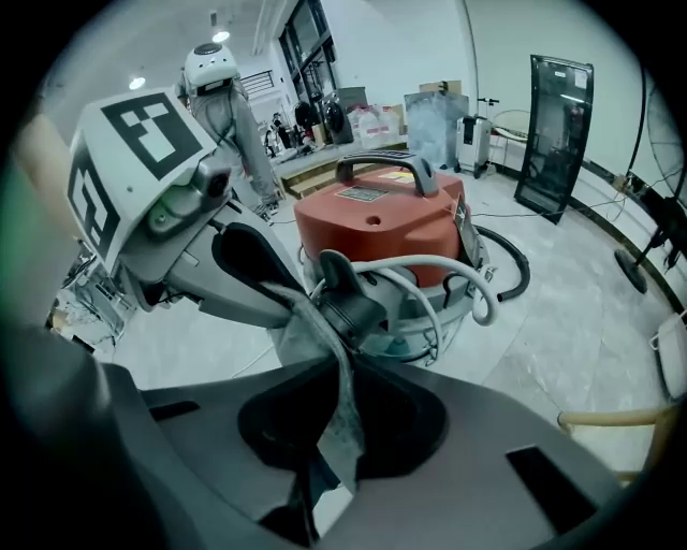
- Let me know the depth of the surface at (289, 314). In cm, please. Roughly is fine.
- 13 cm.
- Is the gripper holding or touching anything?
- It's hard to be sure, but a thin greyish strip appears to run between its black pads.
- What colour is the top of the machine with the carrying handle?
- Orange-red
- Is the surface at (280, 240) further away from the camera than the vacuum seen at (381, 229)?
- Yep.
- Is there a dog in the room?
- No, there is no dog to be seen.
